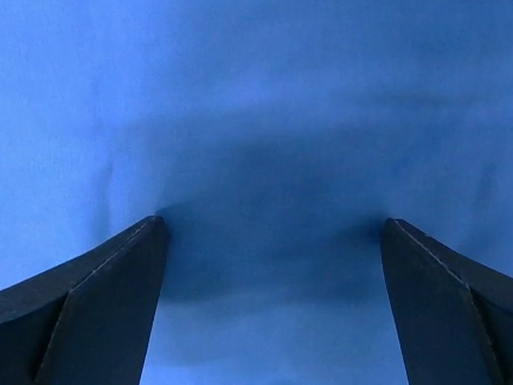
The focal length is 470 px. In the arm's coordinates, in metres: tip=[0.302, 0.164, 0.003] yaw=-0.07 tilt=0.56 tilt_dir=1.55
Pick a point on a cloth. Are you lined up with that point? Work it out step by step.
Cloth: at (255, 23)
Going straight down, the gripper lands at: (265, 221)
Offset right in the image ≈ -0.003 m
Offset up in the image ≈ 0.061 m
Image right, in the arm's axes = (cos(yaw), sin(yaw)) = (cos(-0.07), sin(-0.07)) = (0.998, -0.070)
Image up, in the arm's axes = (-sin(yaw), cos(yaw)) = (0.070, 0.998)
Move = offset right · image right + offset up · image up = -0.003 · (0.998, -0.070) + 0.061 · (0.070, 0.998) = (0.001, 0.061) m
Target = tip + move = (0.302, 0.164) + (0.001, 0.061) = (0.303, 0.225) m
Distance to move = √(0.001² + 0.061²) = 0.061 m
Lined up (within 0.02 m)? 0.061 ≥ 0.02, so no
